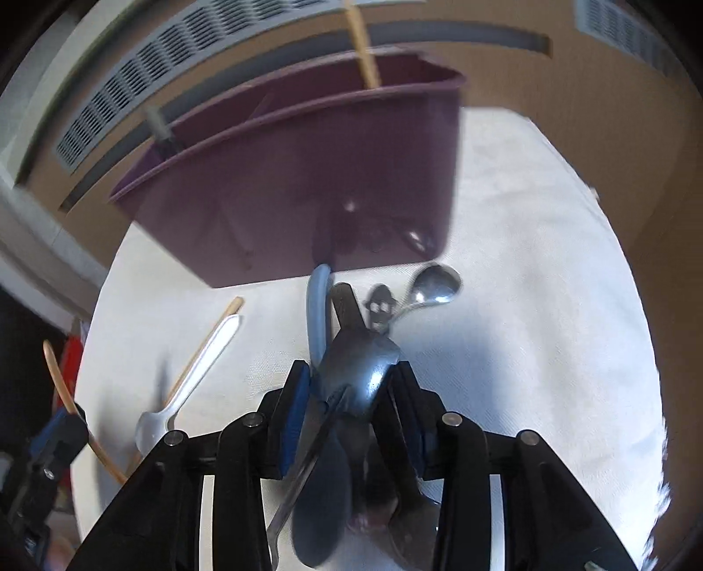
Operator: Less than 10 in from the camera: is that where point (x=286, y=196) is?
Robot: yes
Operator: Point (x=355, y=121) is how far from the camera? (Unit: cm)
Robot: roughly 7.6 cm
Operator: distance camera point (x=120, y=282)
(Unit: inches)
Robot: roughly 9.0 in
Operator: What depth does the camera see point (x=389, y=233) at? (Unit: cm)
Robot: roughly 12.9 cm
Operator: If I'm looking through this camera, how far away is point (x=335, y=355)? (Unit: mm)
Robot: roughly 116 mm
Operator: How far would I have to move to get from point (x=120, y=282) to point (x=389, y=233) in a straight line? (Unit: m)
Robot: roughly 0.302 m
